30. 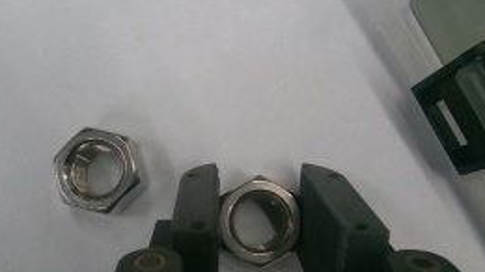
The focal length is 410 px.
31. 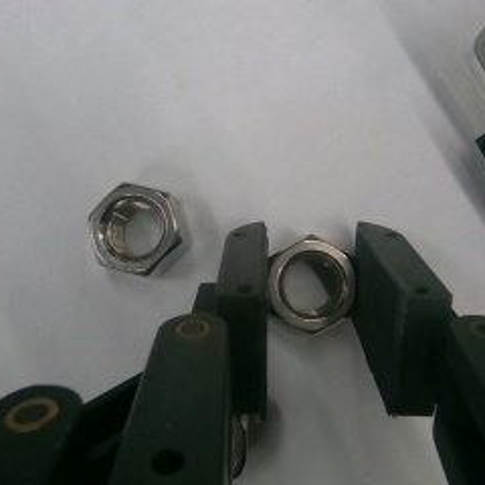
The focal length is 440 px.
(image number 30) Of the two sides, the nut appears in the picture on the left.
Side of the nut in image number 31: left.
